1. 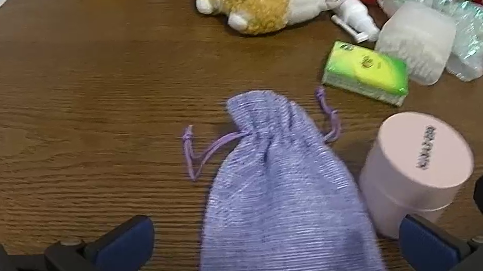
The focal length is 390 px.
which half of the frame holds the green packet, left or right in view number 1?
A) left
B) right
B
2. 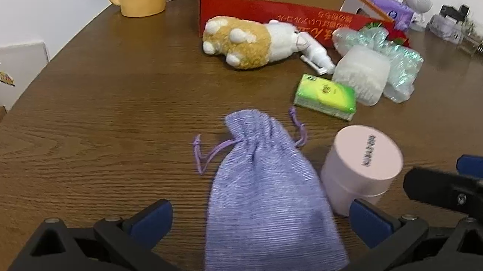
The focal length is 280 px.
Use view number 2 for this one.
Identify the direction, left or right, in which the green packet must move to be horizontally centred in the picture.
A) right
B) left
B
